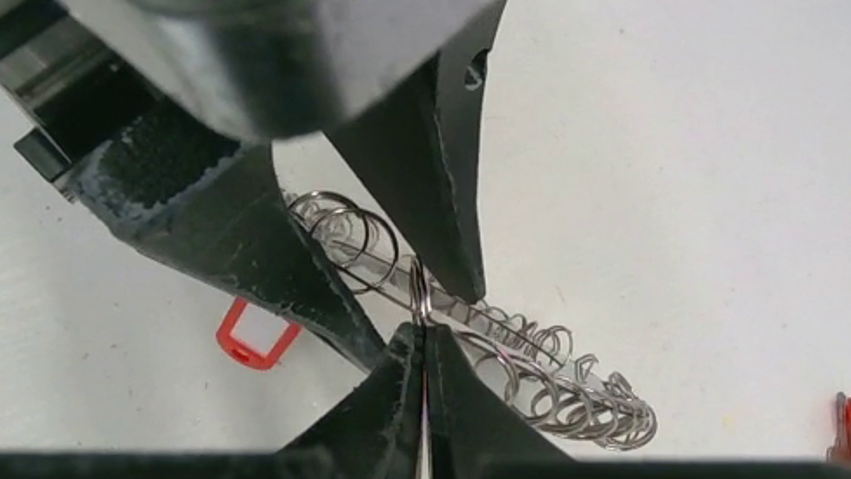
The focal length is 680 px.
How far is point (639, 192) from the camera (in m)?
0.37
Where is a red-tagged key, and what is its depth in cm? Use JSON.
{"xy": [253, 333], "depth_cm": 25.7}
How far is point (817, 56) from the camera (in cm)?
48.2
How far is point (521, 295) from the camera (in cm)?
31.4
